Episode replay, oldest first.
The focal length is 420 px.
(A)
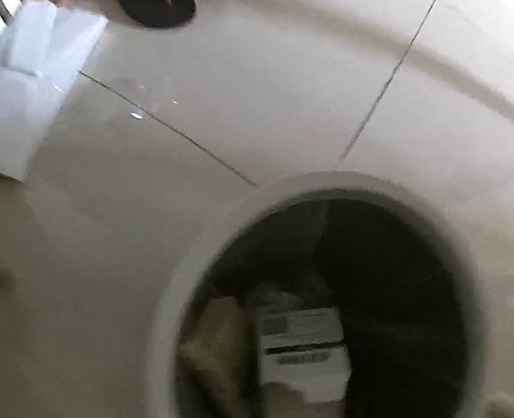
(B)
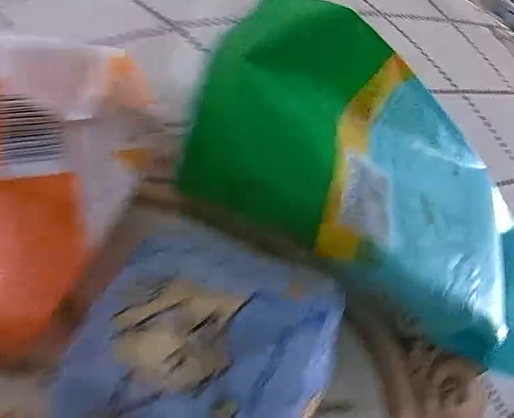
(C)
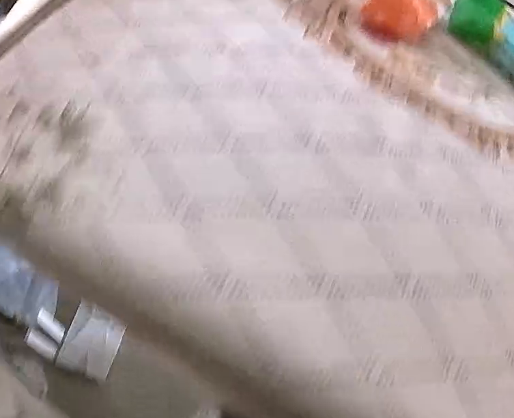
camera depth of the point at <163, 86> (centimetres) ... 33.9
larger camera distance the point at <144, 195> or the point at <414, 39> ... point at <414, 39>
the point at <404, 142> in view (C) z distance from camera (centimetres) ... 33.7
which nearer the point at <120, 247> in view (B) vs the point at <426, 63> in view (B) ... point at <120, 247> in view (B)
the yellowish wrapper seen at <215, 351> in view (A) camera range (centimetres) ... 31.7
